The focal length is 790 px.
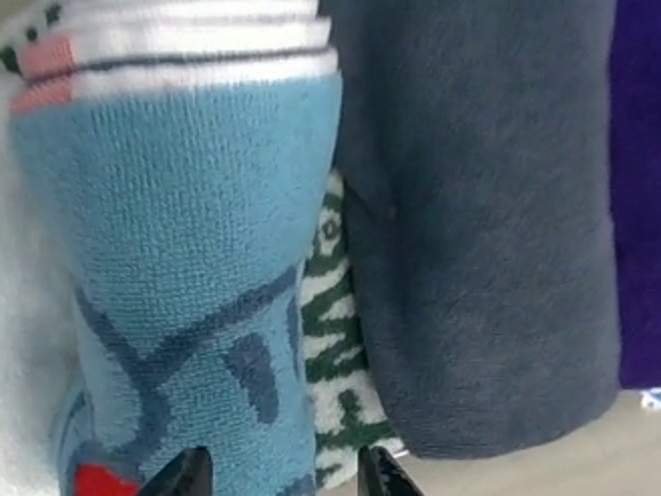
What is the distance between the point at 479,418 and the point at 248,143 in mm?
104

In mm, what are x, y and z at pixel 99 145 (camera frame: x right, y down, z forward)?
(-47, -20, 161)

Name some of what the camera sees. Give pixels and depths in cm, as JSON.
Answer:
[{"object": "light blue towel", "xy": [175, 221], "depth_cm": 16.4}, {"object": "tray wall", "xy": [639, 492], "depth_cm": 35.5}]

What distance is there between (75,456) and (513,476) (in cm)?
23.8

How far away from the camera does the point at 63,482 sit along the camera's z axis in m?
0.191

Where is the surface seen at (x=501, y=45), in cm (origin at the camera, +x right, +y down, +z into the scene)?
(4.2, -5.0, 19.8)

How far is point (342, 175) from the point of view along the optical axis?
233 millimetres

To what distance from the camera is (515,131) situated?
202mm

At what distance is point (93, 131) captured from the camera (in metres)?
0.161

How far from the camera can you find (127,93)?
0.159 m

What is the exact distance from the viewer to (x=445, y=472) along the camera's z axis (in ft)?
1.178

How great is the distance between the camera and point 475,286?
0.210 meters

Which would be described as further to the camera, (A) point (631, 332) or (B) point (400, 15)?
(A) point (631, 332)

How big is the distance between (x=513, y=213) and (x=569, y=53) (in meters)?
0.042

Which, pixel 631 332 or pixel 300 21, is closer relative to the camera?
pixel 300 21

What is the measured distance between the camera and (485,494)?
0.362 metres

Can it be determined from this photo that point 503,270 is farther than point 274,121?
Yes
